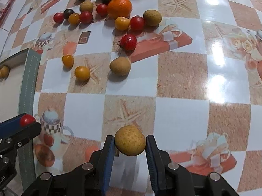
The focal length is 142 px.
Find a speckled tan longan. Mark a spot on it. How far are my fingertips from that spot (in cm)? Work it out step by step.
Where the fingertips would meet: at (130, 143), depth ≈ 12.9 cm
Speckled tan longan: at (129, 140), depth ≈ 11.0 cm
Forward = object depth - fingertip depth = 11.0 - 12.9 = -1.9 cm
Right of the fingertips ≈ -0.1 cm
Down from the fingertips ≈ -0.8 cm
Straight-line distance = √(forward² + right² + down²) = √((-1.9)² + (-0.1)² + (-0.8)²) = 2.1 cm
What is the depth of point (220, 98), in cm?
15.1
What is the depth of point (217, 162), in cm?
14.2
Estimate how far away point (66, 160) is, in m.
0.191
